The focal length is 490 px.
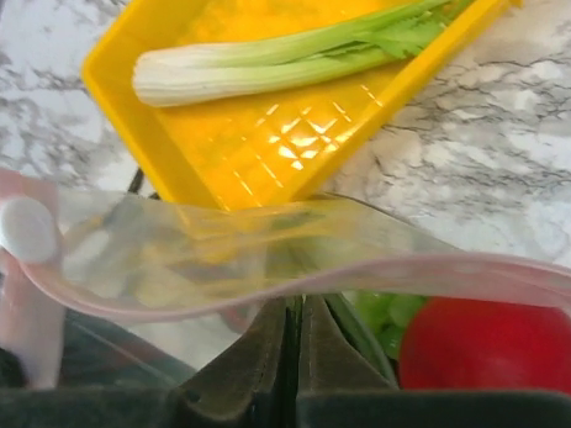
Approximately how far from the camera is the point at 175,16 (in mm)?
482

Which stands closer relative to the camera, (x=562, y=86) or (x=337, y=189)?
(x=562, y=86)

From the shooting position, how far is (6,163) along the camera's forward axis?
0.613 m

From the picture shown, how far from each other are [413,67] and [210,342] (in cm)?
29.8

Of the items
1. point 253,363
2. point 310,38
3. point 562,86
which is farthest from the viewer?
point 310,38

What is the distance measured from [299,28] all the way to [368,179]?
0.507 ft

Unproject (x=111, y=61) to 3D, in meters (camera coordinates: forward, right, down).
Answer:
(0.476, -0.163, -0.144)

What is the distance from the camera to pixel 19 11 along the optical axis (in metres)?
0.622

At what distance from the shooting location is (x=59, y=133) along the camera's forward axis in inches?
22.67

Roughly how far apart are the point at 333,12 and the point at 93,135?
295 mm

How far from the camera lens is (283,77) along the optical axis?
1.377 feet

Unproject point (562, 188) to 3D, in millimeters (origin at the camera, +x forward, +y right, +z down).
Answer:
(344, 205, -19)

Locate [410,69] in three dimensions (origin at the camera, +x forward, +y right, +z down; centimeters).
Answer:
(33.9, 8.7, -10.1)

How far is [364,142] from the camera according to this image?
16.32 inches

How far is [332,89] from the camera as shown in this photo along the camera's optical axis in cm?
42.9

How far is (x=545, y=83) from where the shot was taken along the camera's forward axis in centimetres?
35.6

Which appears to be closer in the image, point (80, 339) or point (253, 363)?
point (253, 363)

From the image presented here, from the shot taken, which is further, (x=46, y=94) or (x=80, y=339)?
(x=46, y=94)

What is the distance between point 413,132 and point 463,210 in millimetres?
76

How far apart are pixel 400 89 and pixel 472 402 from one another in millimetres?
332

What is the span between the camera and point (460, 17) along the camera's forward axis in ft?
1.073

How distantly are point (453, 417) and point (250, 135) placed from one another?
0.441m

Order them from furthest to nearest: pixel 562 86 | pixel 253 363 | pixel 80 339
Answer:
pixel 80 339, pixel 562 86, pixel 253 363
